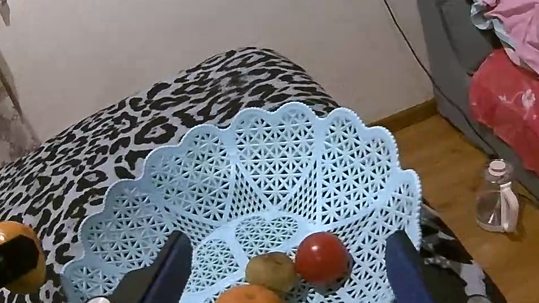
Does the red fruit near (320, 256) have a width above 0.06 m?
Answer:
No.
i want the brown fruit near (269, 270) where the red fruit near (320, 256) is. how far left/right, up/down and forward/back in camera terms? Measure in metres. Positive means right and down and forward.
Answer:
0.027, -0.008, -0.002
